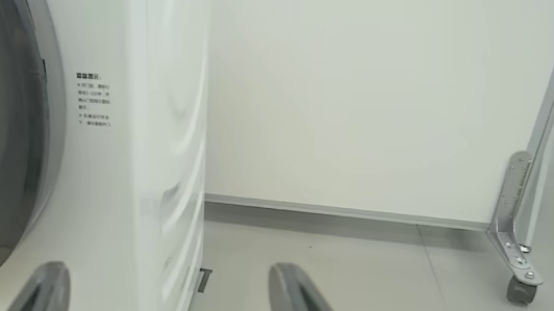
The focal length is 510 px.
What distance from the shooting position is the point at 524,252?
3.561ft

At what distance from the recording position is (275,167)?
3.563 feet

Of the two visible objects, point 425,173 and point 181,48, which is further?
point 425,173

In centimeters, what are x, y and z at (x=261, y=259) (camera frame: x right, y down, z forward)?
(-2.8, 20.7, 106.1)

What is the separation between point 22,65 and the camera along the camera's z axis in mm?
377

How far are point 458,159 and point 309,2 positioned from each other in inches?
15.84

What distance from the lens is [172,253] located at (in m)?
0.63

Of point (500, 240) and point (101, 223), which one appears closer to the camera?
point (101, 223)

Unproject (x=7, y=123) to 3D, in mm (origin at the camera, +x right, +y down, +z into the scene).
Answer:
(-213, -31, 394)

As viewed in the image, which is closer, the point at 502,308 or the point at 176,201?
the point at 176,201

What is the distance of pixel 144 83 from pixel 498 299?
0.83 meters

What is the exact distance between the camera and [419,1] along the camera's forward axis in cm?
98.5

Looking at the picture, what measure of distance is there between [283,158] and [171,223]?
19.17 inches

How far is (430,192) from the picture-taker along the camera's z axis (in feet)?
3.64

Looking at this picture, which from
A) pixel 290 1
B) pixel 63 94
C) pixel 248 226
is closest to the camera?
pixel 63 94

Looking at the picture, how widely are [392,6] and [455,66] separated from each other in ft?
0.50

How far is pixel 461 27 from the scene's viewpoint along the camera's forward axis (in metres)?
1.00

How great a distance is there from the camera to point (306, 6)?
0.98 m

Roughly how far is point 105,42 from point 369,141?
0.72m

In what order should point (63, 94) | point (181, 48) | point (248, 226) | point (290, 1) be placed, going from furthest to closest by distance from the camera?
point (248, 226) → point (290, 1) → point (181, 48) → point (63, 94)

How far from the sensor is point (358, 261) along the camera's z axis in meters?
1.10

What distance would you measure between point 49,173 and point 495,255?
100.1 centimetres

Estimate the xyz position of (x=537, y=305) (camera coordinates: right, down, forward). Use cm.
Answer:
(46.2, 27.2, 101.7)
